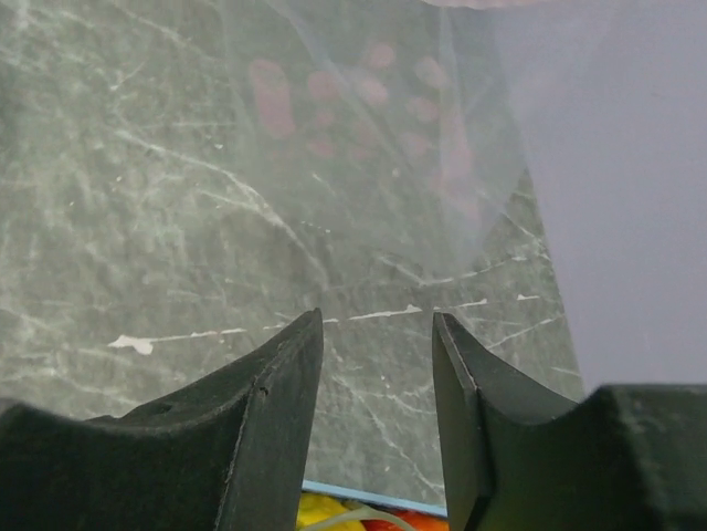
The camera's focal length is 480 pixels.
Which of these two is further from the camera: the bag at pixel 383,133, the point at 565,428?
the bag at pixel 383,133
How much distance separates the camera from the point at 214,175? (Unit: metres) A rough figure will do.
0.50 metres
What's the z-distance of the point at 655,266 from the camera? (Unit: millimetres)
596 millimetres
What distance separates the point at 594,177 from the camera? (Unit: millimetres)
667 millimetres
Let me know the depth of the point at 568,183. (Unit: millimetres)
703 millimetres
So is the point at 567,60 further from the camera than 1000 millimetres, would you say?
no
